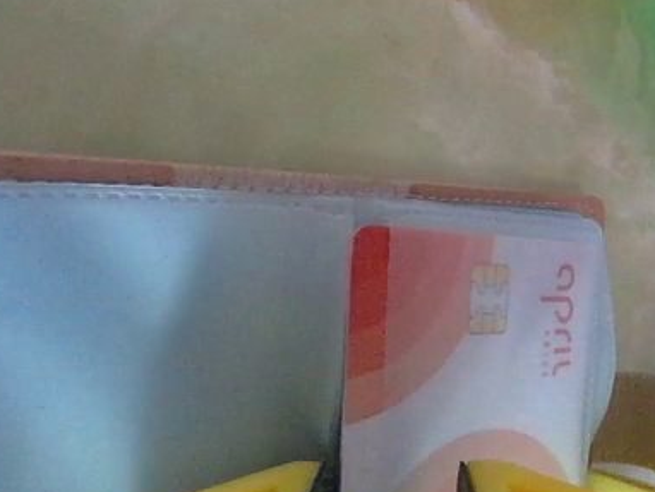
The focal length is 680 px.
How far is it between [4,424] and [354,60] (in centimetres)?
7.0

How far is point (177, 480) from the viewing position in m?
0.082

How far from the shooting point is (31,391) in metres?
0.072

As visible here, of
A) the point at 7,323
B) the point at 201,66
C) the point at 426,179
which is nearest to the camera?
the point at 7,323

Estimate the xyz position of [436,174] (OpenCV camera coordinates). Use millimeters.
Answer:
(20, -13, 120)

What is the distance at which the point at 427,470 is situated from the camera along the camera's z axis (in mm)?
98

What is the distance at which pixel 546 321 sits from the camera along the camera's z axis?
0.367 feet

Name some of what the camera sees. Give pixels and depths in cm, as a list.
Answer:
- open card holder [79, 347]: 7.5 cm

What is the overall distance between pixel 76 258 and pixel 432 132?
6.7 cm

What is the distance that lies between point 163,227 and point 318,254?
21 millimetres

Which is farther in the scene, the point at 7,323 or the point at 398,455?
the point at 398,455

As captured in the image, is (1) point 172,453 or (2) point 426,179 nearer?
(1) point 172,453

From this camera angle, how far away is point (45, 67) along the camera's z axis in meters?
0.079

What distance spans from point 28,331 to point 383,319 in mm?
44

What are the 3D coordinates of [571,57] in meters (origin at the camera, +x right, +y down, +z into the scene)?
(0.054, -0.042, 0.145)

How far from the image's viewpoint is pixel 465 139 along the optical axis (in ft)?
0.408

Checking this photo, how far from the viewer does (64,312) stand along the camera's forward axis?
74 millimetres

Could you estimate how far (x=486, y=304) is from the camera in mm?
104
